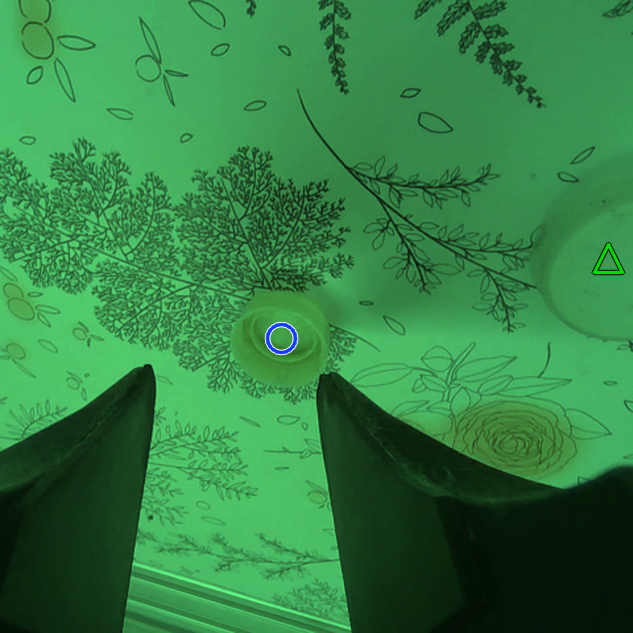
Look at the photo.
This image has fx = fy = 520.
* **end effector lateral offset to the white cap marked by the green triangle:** right: 0.086 metres
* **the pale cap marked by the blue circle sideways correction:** right: 0.015 metres
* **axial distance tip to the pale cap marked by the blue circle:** 0.022 metres
